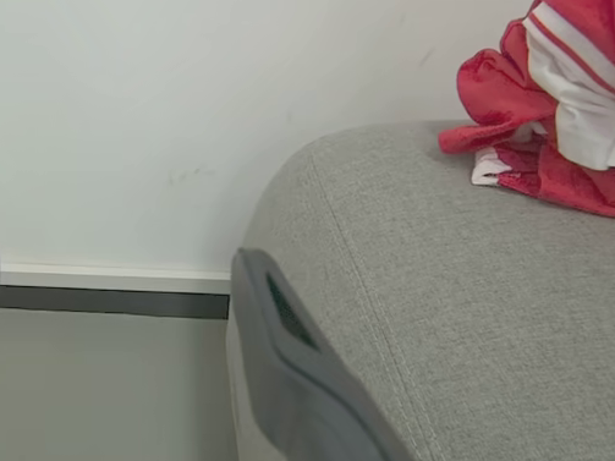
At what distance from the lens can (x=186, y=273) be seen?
0.72m

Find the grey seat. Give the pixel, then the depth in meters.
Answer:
(565, 388), 0.285 meters

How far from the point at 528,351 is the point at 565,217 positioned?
11.0 cm

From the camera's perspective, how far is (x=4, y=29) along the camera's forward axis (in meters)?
0.52

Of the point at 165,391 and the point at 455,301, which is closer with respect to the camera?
the point at 455,301

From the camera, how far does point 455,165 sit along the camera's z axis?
0.43 m

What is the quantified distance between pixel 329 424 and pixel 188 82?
1.835 ft

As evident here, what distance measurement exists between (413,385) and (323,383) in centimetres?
22.9

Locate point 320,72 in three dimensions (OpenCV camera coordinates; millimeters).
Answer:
(12, -157, 618)

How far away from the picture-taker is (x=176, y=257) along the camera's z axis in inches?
28.10

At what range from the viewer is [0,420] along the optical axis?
1.876 feet

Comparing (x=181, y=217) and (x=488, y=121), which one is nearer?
(x=488, y=121)

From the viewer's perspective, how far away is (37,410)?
594mm

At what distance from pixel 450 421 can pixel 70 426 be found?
17.80 inches

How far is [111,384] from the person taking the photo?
650 millimetres

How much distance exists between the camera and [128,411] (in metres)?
0.62

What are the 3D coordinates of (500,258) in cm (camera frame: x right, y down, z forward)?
(9.7, 1.5, 35.2)

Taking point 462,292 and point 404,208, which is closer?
point 462,292
